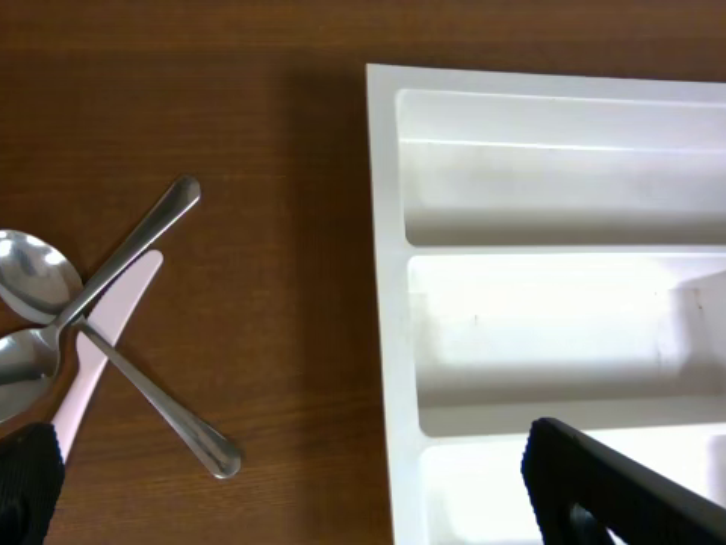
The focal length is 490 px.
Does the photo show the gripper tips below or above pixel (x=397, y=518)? Above
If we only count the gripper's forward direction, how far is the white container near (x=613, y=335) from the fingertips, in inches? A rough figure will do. ~8 in
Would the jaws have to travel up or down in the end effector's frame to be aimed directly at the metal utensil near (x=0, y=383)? Down
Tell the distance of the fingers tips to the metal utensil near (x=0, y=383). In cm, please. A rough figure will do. ~23 cm
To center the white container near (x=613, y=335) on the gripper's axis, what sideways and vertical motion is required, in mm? Right: 212 mm, then down: 108 mm
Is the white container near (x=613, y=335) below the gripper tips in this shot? No
